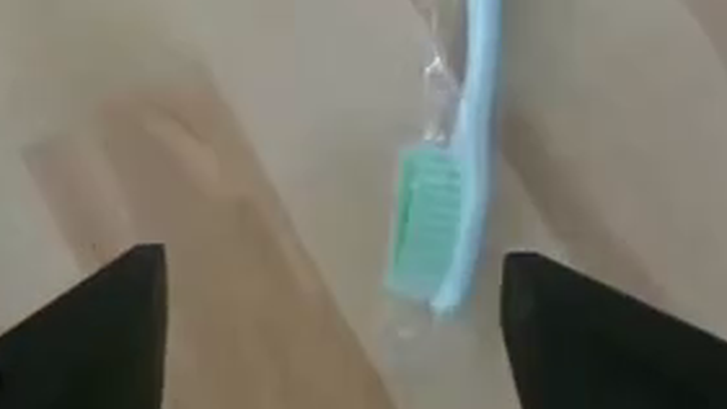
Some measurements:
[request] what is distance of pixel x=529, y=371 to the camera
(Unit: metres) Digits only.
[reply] 0.10
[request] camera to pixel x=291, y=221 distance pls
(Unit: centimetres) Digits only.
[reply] 21
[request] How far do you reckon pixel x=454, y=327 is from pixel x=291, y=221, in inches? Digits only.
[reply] 2
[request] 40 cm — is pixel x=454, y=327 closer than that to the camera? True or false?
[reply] true
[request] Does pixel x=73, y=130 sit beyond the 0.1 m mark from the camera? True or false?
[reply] true
